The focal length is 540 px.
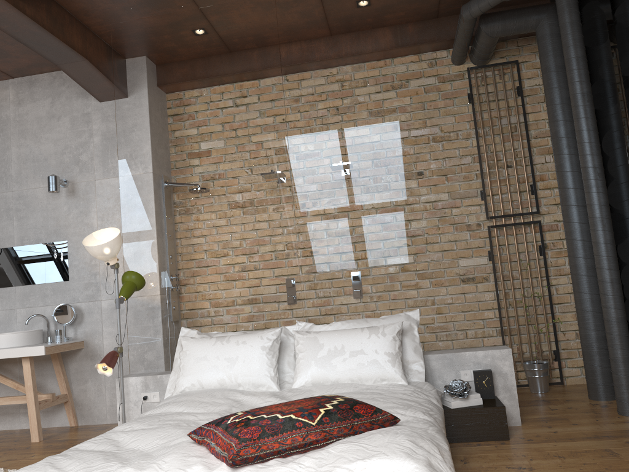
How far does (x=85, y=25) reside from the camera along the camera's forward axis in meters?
4.53

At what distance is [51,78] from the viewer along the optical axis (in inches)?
209

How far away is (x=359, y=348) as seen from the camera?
338 cm

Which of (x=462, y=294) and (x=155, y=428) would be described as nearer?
(x=155, y=428)

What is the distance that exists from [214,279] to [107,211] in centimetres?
157

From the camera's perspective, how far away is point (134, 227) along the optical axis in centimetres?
434

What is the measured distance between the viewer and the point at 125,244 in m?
4.33

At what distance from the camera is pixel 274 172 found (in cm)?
419

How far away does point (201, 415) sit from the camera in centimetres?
280

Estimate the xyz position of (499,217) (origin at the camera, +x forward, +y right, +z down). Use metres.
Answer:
(4.83, 1.64, -0.16)

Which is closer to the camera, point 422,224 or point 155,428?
point 155,428

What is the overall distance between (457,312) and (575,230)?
3.84ft

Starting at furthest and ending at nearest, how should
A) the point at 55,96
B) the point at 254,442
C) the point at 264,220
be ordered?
the point at 55,96 → the point at 264,220 → the point at 254,442

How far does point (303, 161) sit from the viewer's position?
4.16 m

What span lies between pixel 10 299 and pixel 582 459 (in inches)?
193

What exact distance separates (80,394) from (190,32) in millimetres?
3322

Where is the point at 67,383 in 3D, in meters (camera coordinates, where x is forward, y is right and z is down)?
(4.95, -2.24, 1.34)

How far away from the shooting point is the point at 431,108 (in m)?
4.04

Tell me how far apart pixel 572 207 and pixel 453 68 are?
140 centimetres

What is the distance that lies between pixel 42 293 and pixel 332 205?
296cm

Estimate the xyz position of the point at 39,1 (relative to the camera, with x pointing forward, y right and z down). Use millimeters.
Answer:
(3945, -1991, -1697)

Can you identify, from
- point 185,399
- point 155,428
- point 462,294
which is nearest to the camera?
point 155,428

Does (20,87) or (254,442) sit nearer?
(254,442)
